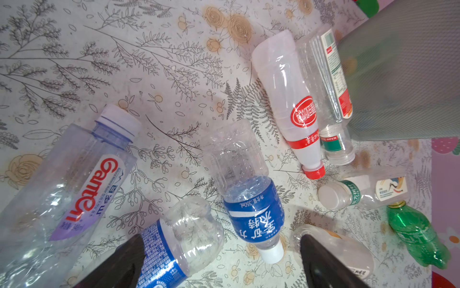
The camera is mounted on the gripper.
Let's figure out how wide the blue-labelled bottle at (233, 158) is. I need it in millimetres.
60

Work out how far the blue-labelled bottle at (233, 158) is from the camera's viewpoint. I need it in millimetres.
227

